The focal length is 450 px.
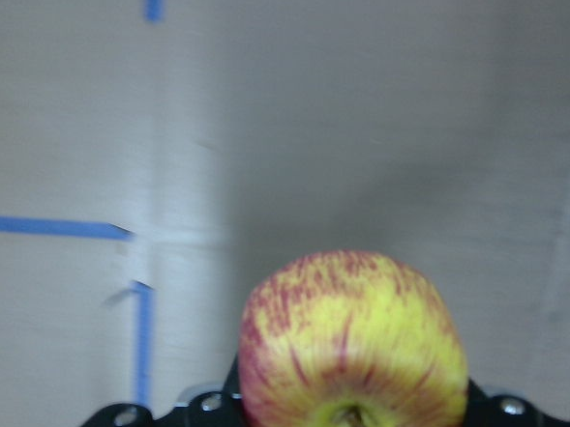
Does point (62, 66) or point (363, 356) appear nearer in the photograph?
point (363, 356)

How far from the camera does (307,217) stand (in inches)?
8.79

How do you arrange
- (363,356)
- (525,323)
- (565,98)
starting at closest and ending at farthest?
(363,356)
(565,98)
(525,323)

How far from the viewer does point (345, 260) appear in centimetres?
12.3

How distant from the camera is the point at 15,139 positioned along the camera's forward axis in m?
0.233

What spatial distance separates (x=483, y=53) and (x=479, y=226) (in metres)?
0.081

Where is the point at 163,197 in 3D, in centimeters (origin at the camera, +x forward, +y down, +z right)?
(23.1, -0.8, -6.2)

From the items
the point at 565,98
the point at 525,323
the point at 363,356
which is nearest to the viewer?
the point at 363,356

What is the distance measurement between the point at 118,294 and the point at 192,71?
12.4cm

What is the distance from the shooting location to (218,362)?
245mm

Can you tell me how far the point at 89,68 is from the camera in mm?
222

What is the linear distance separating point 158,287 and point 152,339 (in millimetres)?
30

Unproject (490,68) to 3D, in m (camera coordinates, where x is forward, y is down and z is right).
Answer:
(0.203, -0.067, 0.094)

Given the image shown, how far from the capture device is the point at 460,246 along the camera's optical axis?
0.218 metres

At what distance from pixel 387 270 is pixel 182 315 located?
153 mm

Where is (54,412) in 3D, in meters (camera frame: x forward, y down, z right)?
(0.260, 0.115, -0.133)

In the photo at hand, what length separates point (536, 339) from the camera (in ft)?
0.732

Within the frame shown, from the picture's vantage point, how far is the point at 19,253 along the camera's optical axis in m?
0.244

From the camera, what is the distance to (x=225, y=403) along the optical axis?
111 millimetres

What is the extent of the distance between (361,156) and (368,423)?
0.132 metres

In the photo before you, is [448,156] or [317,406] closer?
[317,406]

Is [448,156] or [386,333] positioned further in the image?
[448,156]

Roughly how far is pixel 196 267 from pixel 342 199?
8.4 centimetres
